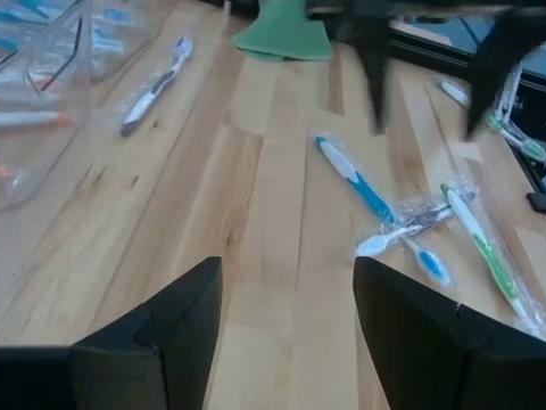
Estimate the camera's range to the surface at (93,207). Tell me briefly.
26.5 cm from the camera.
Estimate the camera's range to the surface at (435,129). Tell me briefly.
47.2 cm from the camera.
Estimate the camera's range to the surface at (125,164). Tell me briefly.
30.1 cm from the camera.
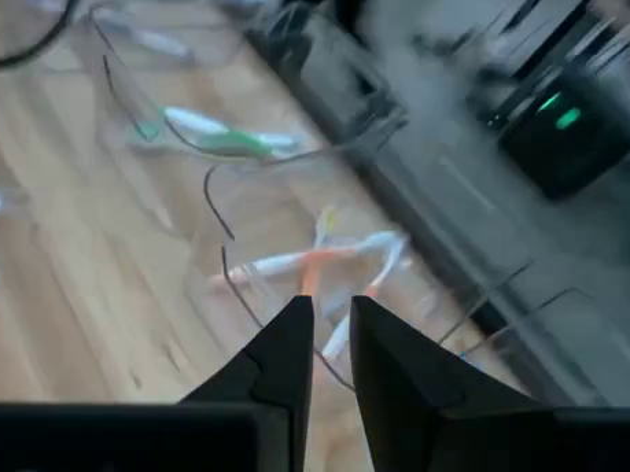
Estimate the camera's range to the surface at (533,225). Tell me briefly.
245.2 cm from the camera.
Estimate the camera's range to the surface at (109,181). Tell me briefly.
35.8 cm from the camera.
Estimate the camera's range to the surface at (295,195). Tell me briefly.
44.7 cm from the camera.
